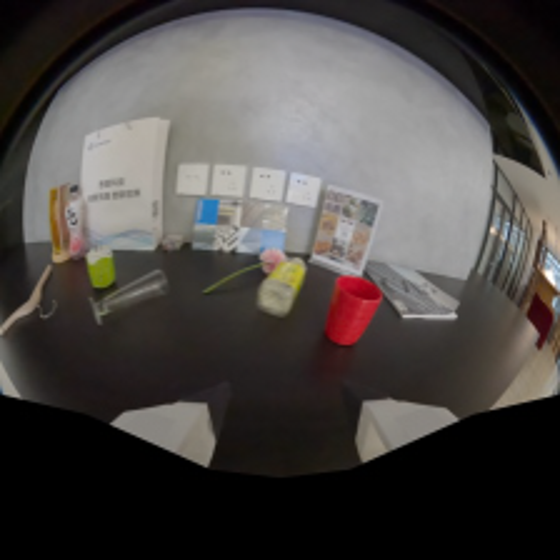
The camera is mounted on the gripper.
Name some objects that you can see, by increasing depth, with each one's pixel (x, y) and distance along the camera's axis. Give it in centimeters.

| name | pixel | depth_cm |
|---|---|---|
| red cup | [356, 301] | 27.6 |
| green cup | [101, 268] | 30.9 |
| clear glass vase | [153, 283] | 33.9 |
| yellow bottle | [278, 291] | 34.2 |
| white paper bag | [121, 163] | 36.1 |
| pink flower | [273, 256] | 47.9 |
| white wall socket | [191, 178] | 49.8 |
| magazine | [411, 293] | 50.8 |
| white wall socket | [228, 181] | 51.7 |
| magazine | [348, 221] | 52.0 |
| white wall socket | [266, 183] | 53.1 |
| white wall socket | [303, 191] | 55.1 |
| magazine | [243, 226] | 55.9 |

